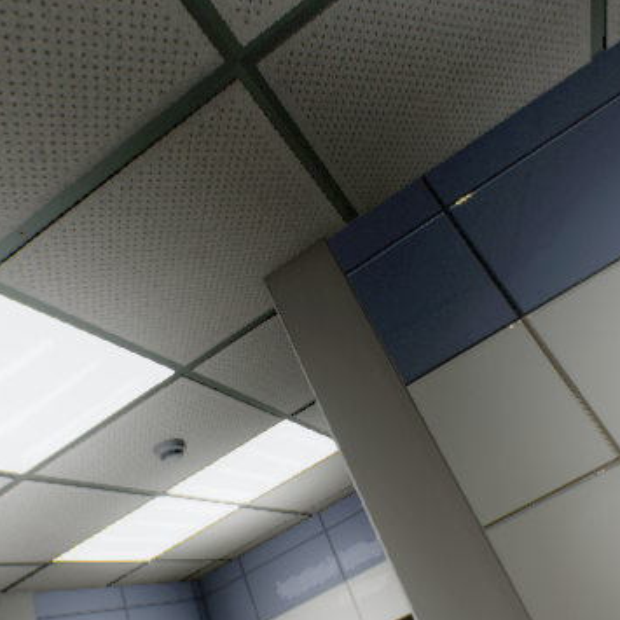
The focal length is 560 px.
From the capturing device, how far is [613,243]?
1705mm

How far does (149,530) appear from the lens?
3.96 meters

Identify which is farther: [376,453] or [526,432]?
[376,453]

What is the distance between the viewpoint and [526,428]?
1606mm

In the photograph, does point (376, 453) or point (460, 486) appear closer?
point (460, 486)

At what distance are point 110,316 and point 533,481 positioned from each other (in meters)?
1.53

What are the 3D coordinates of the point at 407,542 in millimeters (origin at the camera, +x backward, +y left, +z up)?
(-1601, -293, -696)

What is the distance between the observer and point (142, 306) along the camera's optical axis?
2086 millimetres

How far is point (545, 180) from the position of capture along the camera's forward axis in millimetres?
1884

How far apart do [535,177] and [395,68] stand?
61cm

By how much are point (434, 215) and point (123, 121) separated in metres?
1.07

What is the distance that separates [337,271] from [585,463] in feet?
3.43

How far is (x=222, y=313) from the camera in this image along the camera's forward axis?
2.30m

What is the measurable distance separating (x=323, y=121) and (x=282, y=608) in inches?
193

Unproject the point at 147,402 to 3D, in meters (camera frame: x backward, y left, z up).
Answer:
(-2.61, 0.75, -0.44)

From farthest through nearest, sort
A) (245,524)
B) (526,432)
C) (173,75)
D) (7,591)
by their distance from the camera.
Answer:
1. (245,524)
2. (7,591)
3. (526,432)
4. (173,75)

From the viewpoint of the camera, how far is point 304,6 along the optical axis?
1474 millimetres

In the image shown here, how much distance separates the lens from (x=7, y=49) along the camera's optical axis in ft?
4.23

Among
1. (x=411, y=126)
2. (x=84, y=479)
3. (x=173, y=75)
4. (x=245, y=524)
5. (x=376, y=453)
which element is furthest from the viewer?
(x=245, y=524)

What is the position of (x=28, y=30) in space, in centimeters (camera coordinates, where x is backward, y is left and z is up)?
(-128, 60, 59)

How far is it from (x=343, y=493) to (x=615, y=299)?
4009 millimetres

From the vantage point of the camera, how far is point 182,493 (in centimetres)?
365
